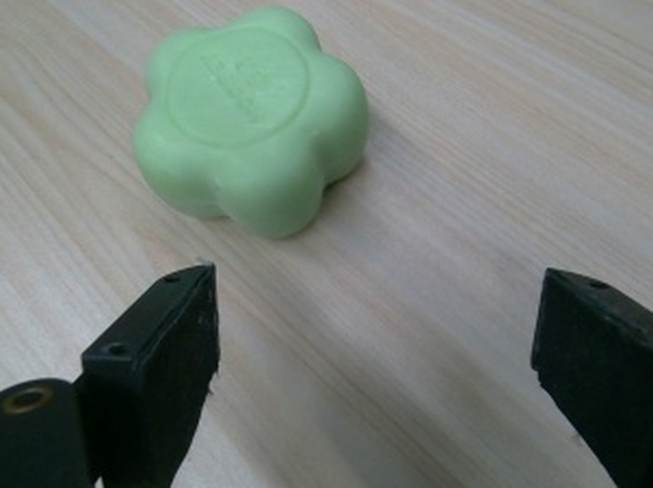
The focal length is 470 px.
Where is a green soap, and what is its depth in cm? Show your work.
Location: (251, 130)
Edge pixels: (147, 86), (364, 147)
Apparent size = sqrt((364 - 147)^2 + (147 - 86)^2) = 225 px
True size ≈ 6.2 cm
Distance from the camera = focal length * true size / apparent size = 470 * 6.2 / 225 = 13.0 cm
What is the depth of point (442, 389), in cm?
13.0
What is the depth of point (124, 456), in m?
0.066
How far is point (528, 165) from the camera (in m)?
0.150
